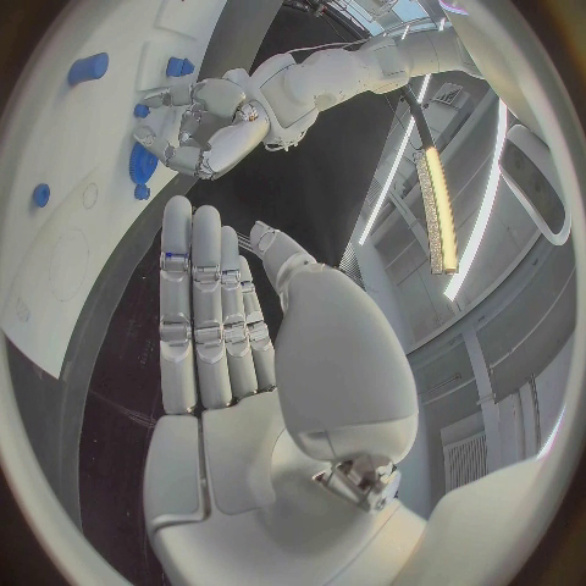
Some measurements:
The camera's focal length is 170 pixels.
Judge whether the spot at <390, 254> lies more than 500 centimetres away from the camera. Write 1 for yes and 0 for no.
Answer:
0
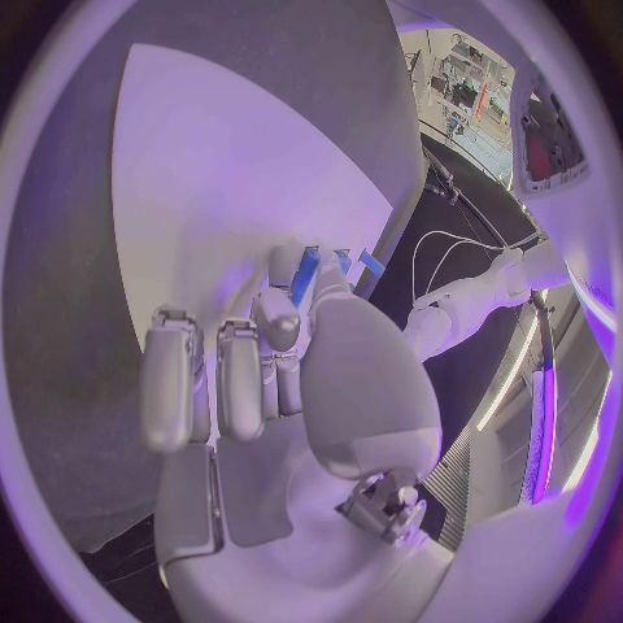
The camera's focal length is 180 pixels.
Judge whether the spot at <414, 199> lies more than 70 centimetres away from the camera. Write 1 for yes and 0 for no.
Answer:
0
